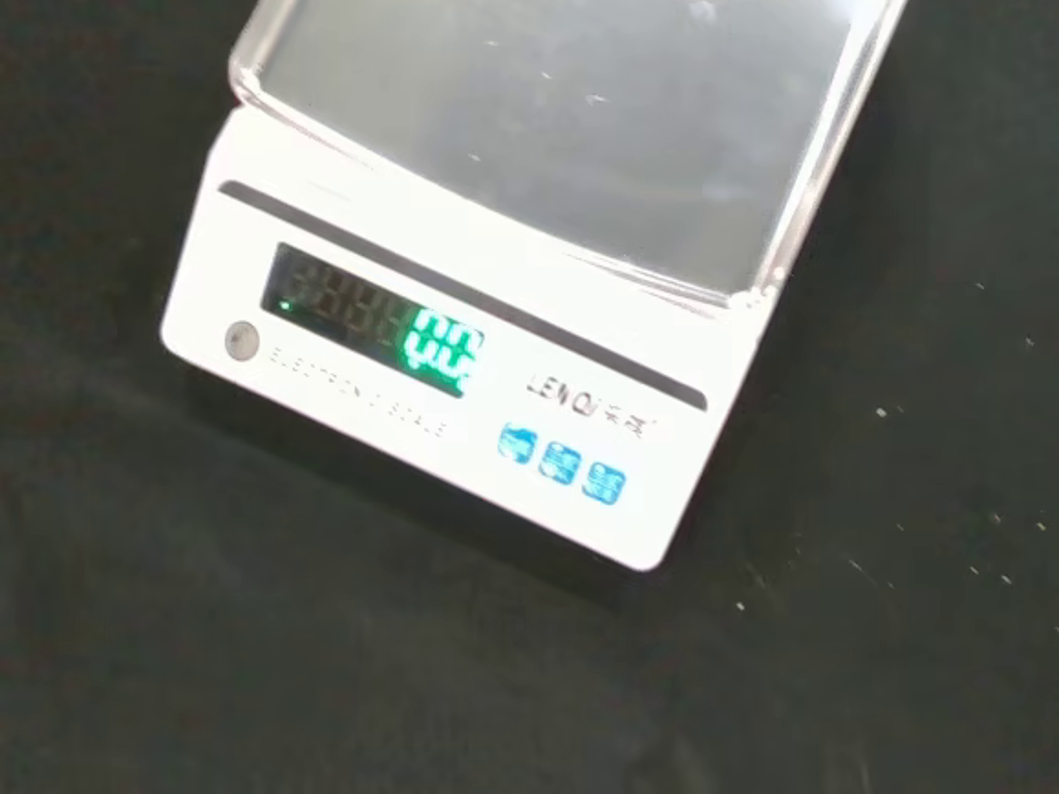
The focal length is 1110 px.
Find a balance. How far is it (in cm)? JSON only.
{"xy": [531, 247], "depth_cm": 36.4}
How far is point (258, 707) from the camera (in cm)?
38.9
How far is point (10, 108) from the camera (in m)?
0.432
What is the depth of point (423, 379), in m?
0.378
